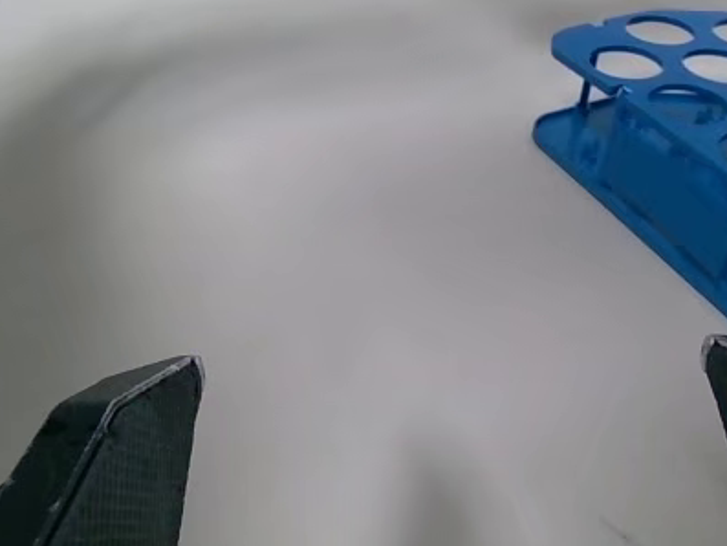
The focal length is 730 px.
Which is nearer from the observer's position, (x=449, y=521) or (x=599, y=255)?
(x=449, y=521)

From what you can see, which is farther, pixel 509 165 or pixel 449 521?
pixel 509 165

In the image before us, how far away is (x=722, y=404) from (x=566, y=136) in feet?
0.758

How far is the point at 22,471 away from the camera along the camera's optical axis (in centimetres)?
6.5

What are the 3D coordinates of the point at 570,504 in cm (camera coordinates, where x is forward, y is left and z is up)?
(17.8, -5.3, -5.9)

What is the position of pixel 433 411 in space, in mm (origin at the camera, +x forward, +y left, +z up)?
(202, -20, -39)

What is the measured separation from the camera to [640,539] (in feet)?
0.558

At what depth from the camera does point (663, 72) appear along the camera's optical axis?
272mm

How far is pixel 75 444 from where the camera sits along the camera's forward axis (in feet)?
0.222

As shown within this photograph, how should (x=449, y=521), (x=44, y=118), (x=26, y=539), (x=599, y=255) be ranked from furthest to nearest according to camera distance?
(x=44, y=118) > (x=599, y=255) > (x=449, y=521) > (x=26, y=539)

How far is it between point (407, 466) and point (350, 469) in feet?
0.049

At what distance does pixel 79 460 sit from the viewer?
6.6 cm

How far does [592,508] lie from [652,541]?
0.63 inches

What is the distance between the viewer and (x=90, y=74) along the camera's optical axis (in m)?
0.345

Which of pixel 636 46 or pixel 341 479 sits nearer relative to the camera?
pixel 341 479

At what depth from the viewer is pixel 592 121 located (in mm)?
314

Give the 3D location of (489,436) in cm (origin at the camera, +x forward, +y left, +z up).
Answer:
(19.5, -3.5, -4.5)

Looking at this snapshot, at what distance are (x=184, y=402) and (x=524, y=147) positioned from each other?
0.805ft

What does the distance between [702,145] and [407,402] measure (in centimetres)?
12.9

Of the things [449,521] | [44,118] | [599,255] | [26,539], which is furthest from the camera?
[44,118]

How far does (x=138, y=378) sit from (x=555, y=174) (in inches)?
9.56

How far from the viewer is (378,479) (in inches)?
7.25

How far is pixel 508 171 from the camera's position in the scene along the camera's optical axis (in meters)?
0.298
